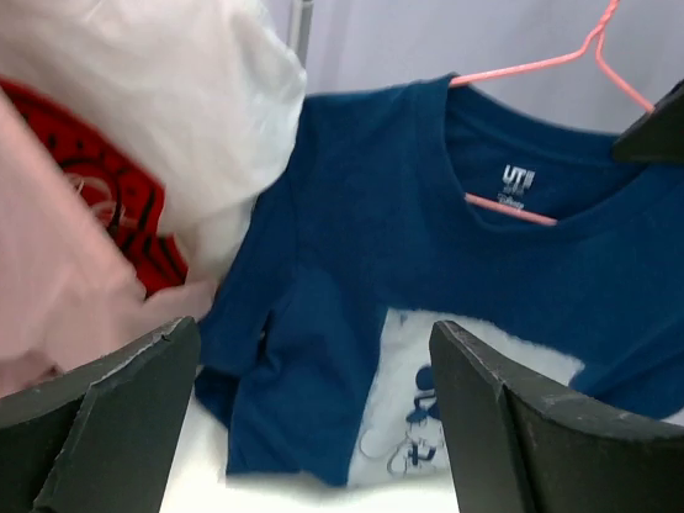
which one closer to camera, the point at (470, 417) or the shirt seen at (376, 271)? The point at (470, 417)
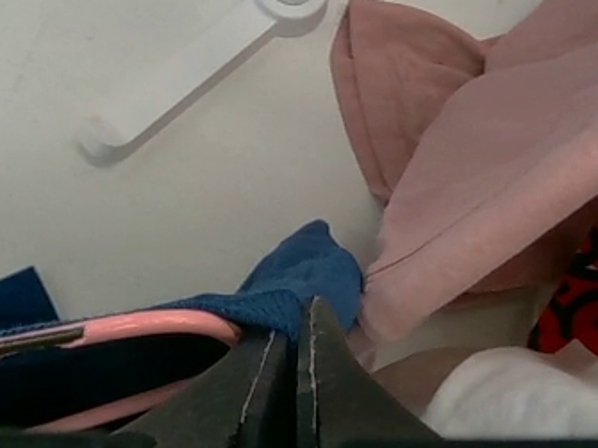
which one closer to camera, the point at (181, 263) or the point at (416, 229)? The point at (416, 229)
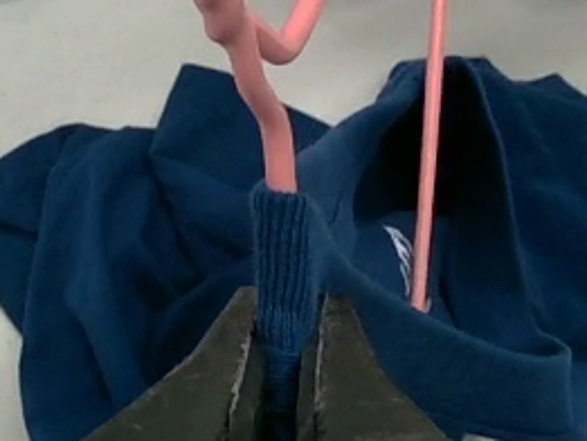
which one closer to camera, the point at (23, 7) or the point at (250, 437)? The point at (250, 437)
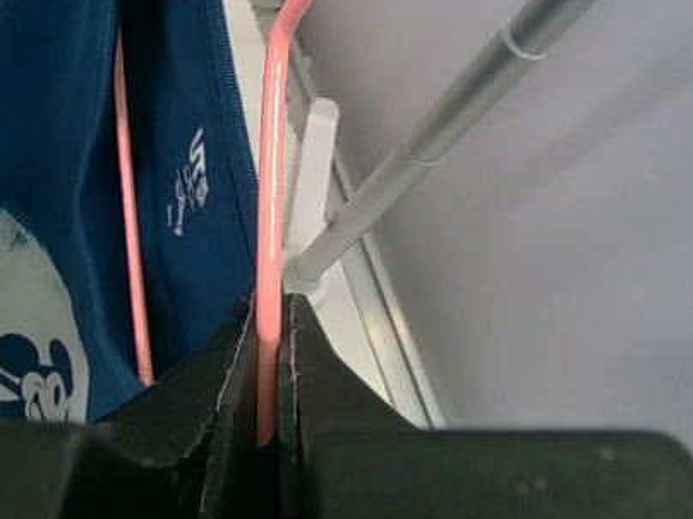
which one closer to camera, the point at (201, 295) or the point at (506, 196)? The point at (201, 295)
